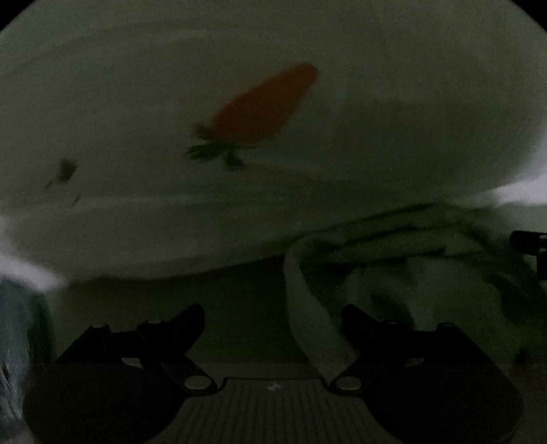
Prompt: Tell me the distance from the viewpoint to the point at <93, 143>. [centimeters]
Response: about 11.5 cm

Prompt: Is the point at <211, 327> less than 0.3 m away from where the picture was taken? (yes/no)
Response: yes

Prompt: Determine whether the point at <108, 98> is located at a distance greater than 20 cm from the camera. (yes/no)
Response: no

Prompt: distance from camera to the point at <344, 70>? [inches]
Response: about 4.0 in

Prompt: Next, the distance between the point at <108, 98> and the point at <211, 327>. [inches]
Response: about 7.2 in

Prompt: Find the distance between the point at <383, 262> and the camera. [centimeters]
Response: about 18.3 cm

